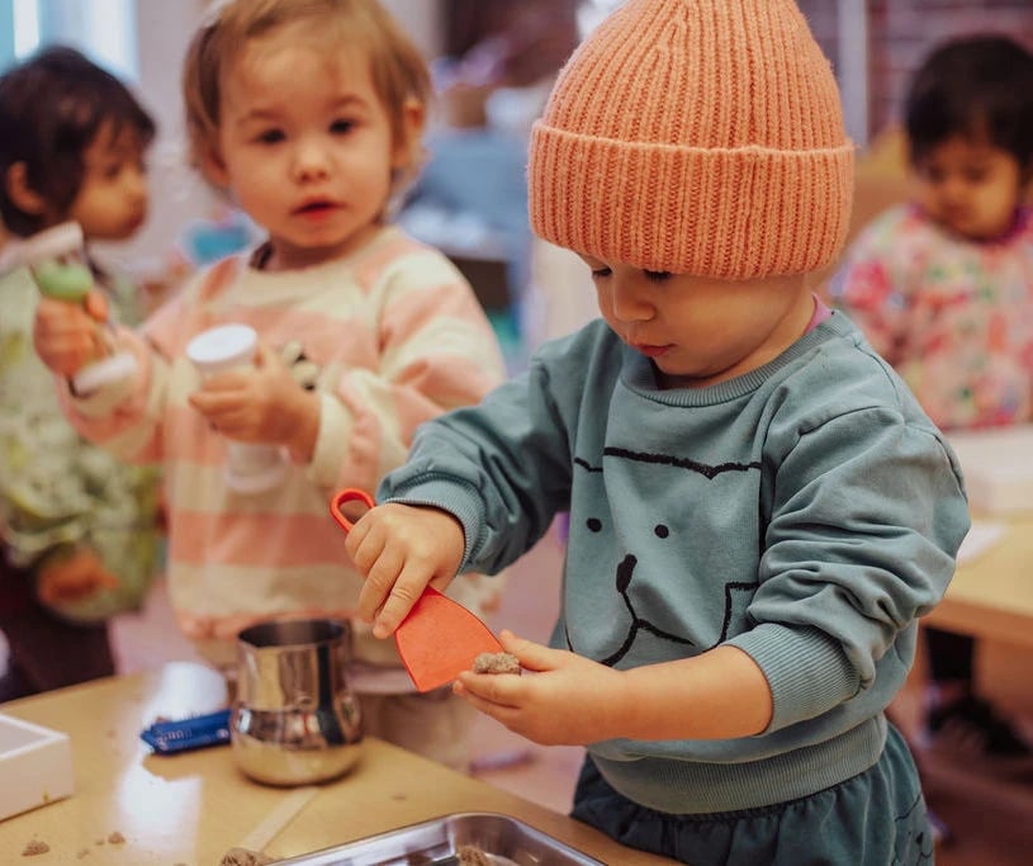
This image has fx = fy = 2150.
> How far into the scene is the teal sweatshirt at (x=718, y=536), counting from the camera? In cm, please. Answer in a sentence.
I'd estimate 112 cm.
> Depth estimate for the green and white toy at (x=74, y=288), please. In cm, please. Tell me briefly.
Looks like 140 cm.
> Depth estimate for the orange plastic spatula at (x=431, y=624), please. In cm, please. Tell me briefly.
Maybe 111 cm.
> Given 200 cm, is point (x=754, y=378) nearer the camera than that? Return a boolean.
true
> How far into the scene is the stainless steel cup at (x=294, y=703), counting from the camera? In cm, please. Tell me briefly.
About 127 cm from the camera.
> How far away does the pink and white striped sweater at (x=368, y=425) sit from the point where this was shot? In cm, please. Tell me briefly.
134 cm, roughly.
